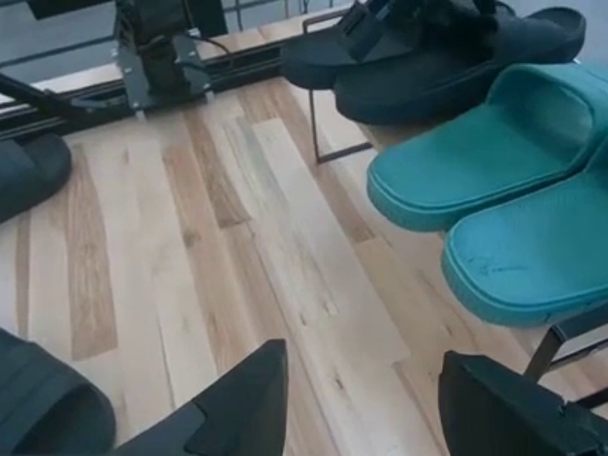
**Question:** What's the left-right and up-down distance between where the gripper is pointing and the dark slide at 426,85? (Unit: inches)
**Answer:** right: 3.3, up: 2.3

**Question:** How far to go forward till I'm level with the teal slide at 522,142? (Unit: inches)
**Answer:** 11.1

**Question:** Say the move that gets the fingers lined up with the teal slide at 522,142. (Unit: inches)
**Answer:** right: 5.7, up: 0.7

**Question:** What's the distance to the dark slide at 426,85 from the camera position? (Unit: inches)
**Answer:** 16.5

